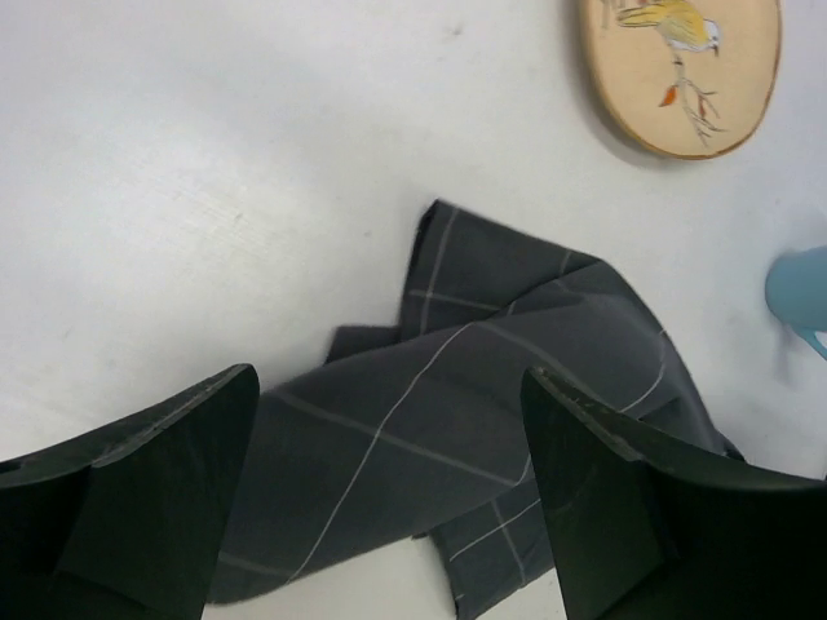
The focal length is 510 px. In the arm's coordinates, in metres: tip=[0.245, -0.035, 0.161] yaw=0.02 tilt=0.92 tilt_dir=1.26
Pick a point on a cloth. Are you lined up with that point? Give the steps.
Cloth: pixel (394, 442)
Going straight down, the gripper lands at: (296, 340)
Offset right in the image: about 0.043 m
Offset up in the image: about -0.051 m
Image right, in the arm's axes = (cos(yaw), sin(yaw)) = (cos(0.02), sin(0.02)) = (1.000, 0.020)
Image up, in the arm's axes = (-sin(yaw), cos(yaw)) = (-0.020, 1.000)
Move = offset right * image right + offset up * image up = 0.043 * (1.000, 0.020) + (-0.051) * (-0.020, 1.000) = (0.044, -0.050) m
Target = tip + move = (0.245, -0.035) + (0.044, -0.050) = (0.289, -0.085) m
Length of the move = sqrt(0.044^2 + (-0.050)^2) = 0.067 m
Lined up (within 0.02 m)? 0.067 >= 0.02, so no
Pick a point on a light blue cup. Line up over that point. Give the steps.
Light blue cup: pixel (796, 278)
Going straight down, the gripper lands at: (296, 340)
Offset right in the image: about 0.407 m
Offset up in the image: about 0.046 m
Image right, in the arm's axes = (cos(yaw), sin(yaw)) = (cos(0.02), sin(0.02)) = (1.000, 0.020)
Image up, in the arm's axes = (-sin(yaw), cos(yaw)) = (-0.020, 1.000)
Move = offset right * image right + offset up * image up = 0.407 * (1.000, 0.020) + 0.046 * (-0.020, 1.000) = (0.406, 0.054) m
Target = tip + move = (0.245, -0.035) + (0.406, 0.054) = (0.651, 0.019) m
Length of the move = sqrt(0.406^2 + 0.054^2) = 0.410 m
Lined up before the move (within 0.02 m)? 0.410 >= 0.02, so no
